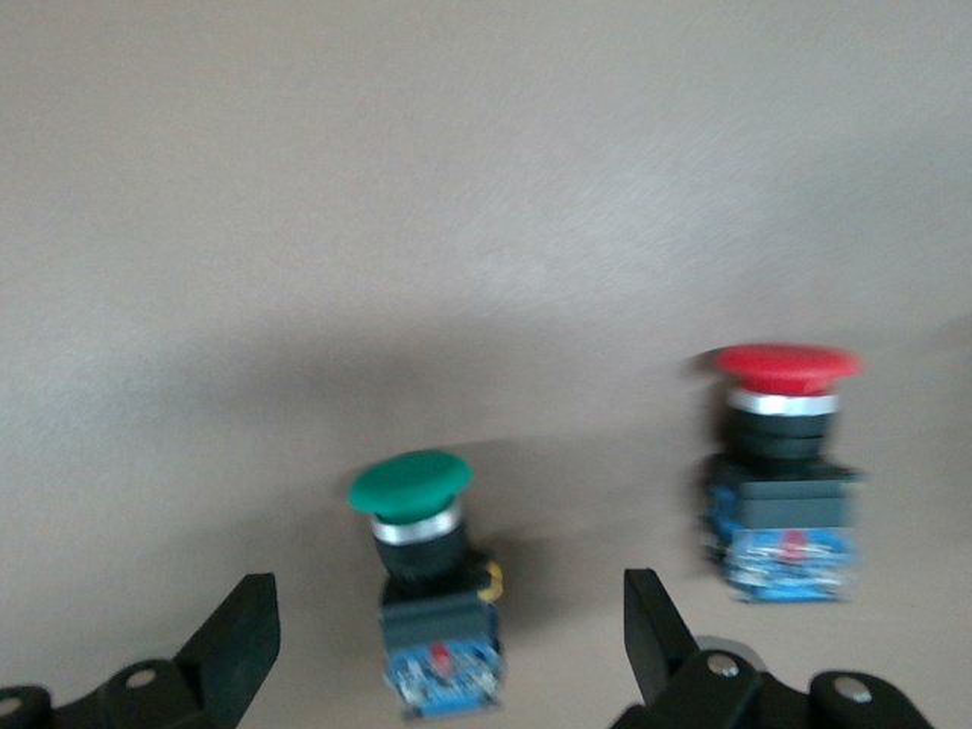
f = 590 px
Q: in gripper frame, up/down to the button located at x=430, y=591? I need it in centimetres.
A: Down by 0.8 centimetres
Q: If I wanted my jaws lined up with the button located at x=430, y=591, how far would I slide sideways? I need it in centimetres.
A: Left by 0.7 centimetres
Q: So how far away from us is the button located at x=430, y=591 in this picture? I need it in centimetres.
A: 17.4 centimetres
